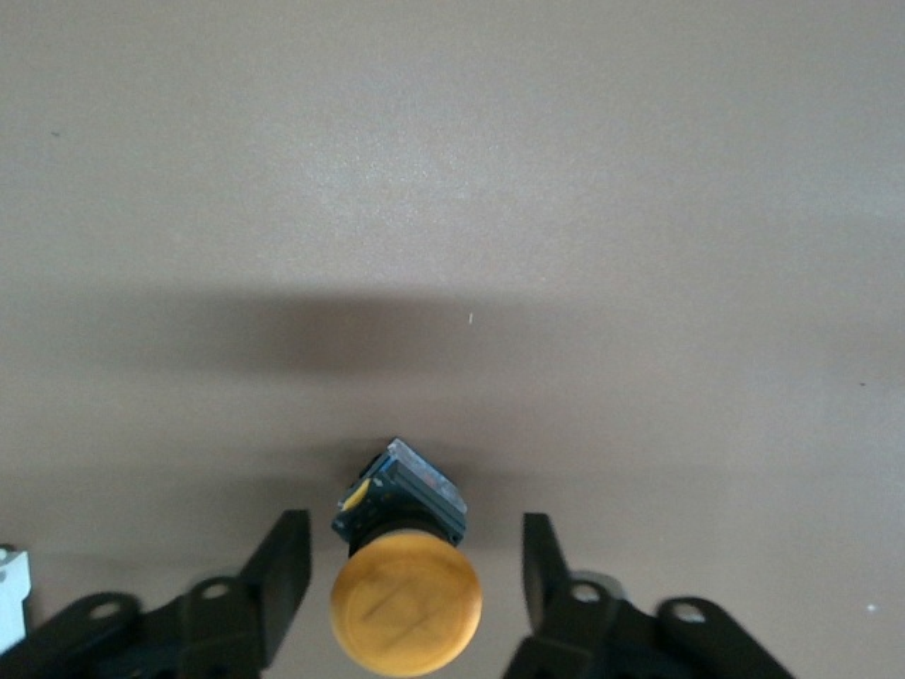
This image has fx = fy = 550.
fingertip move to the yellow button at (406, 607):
2 millimeters to the left, 1 millimeter down, 32 millimeters back
